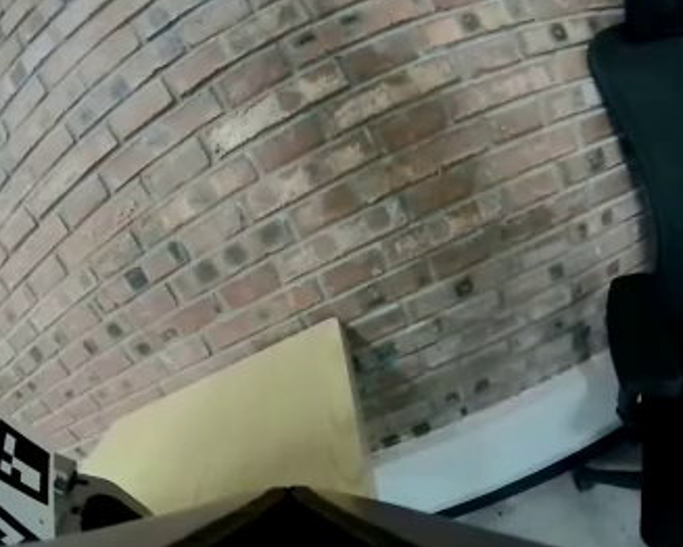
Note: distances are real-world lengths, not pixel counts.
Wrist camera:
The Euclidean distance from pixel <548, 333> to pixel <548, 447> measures 360 millimetres.
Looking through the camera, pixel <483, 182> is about 536 millimetres away.
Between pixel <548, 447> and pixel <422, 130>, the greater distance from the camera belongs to pixel <548, 447>.
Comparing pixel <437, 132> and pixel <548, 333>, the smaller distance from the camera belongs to pixel <437, 132>.
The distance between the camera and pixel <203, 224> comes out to 503 millimetres.
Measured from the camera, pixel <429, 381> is 643 millimetres away.
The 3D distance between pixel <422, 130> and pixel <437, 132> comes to 25 millimetres.
